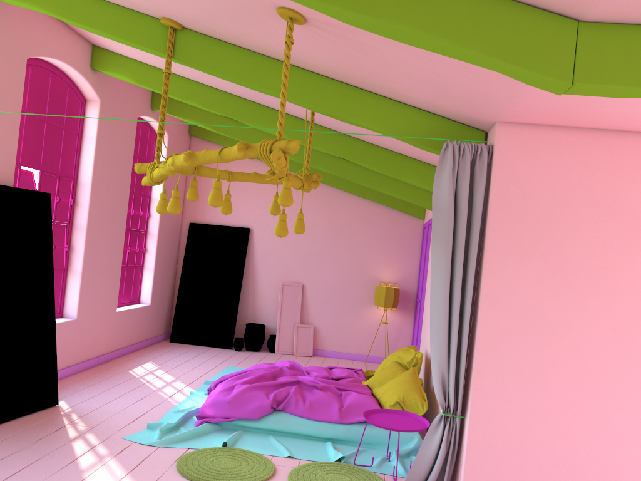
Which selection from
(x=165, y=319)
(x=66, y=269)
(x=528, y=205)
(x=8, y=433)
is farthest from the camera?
(x=165, y=319)

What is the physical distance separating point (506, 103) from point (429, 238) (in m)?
5.19

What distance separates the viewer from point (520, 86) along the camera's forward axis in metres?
3.25

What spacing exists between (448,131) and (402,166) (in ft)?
6.64

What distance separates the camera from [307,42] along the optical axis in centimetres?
386

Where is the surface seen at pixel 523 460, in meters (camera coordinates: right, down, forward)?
(1.44, 1.52, 3.94)

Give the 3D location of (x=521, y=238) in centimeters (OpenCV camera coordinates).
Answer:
(144, -6, 398)

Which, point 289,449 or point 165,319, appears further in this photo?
point 165,319

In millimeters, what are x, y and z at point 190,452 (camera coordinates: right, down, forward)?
(-1125, 1780, 4809)

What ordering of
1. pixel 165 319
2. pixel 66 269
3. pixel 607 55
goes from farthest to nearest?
pixel 165 319
pixel 66 269
pixel 607 55

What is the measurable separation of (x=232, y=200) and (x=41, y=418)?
5711 mm

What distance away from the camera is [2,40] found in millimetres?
5260

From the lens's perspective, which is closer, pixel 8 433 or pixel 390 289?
pixel 8 433

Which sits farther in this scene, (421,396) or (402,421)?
(421,396)

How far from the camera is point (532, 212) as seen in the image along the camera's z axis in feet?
13.0

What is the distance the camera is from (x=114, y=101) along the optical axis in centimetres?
751

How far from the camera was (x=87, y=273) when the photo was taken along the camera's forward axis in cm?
724

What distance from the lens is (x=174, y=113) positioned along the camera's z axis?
8.59 m

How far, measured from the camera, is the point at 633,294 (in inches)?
153

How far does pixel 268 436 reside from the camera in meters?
5.48

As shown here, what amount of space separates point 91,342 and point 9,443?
290cm

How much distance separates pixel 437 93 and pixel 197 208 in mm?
7256

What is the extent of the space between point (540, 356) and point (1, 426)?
184 inches
